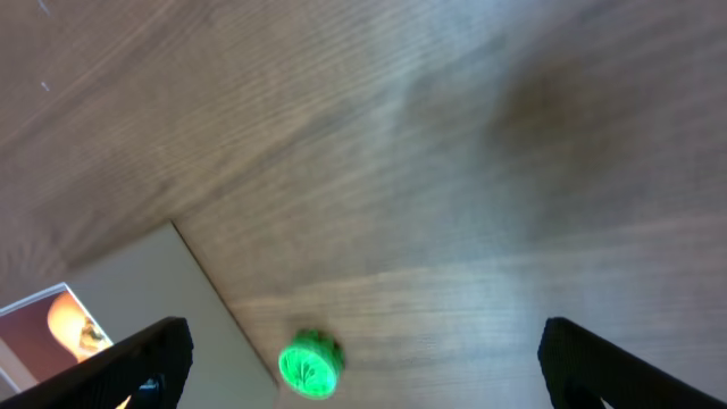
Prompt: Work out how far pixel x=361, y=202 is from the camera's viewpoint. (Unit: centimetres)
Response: Depth: 24.4 cm.

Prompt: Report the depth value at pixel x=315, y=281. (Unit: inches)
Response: 11.2 in.

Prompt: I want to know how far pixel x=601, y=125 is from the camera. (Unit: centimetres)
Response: 18.1 cm from the camera.

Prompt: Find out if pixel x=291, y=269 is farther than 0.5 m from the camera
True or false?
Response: false

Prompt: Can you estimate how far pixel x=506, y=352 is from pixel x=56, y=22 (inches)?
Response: It comes to 16.0 in.

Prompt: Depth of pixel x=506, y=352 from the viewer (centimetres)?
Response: 25.2 cm from the camera.

